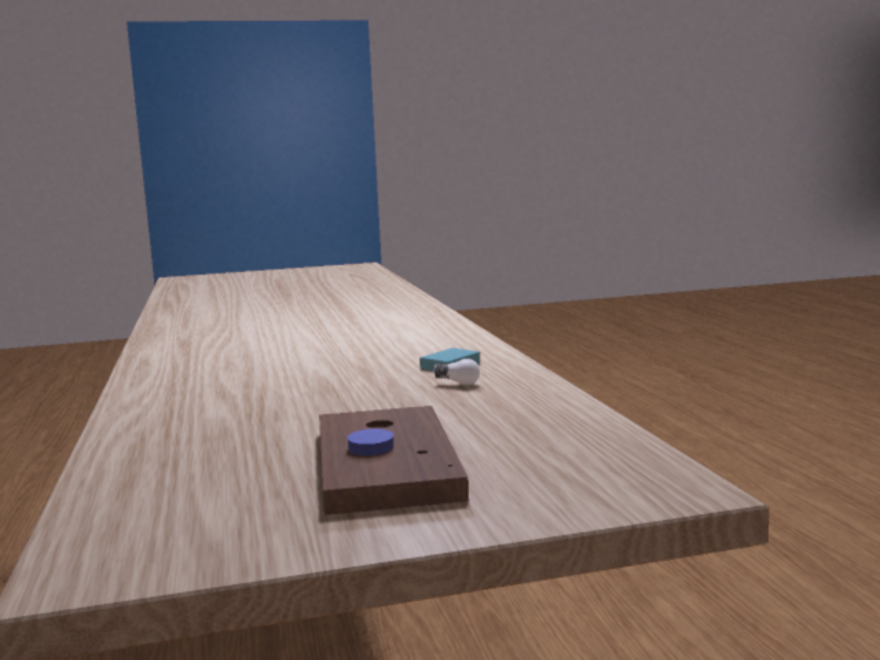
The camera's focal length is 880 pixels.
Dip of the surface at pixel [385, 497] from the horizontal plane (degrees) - 90 deg
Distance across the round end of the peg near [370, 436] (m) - 0.037 m
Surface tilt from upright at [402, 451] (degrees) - 90 deg
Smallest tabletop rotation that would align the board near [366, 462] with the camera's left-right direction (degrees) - 82 deg
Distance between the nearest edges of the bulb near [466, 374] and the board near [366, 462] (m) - 0.127 m
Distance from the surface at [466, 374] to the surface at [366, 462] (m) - 0.285 m
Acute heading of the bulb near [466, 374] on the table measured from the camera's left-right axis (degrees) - 17 deg
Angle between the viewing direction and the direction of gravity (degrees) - 79 deg
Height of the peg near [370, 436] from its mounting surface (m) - 0.010 m
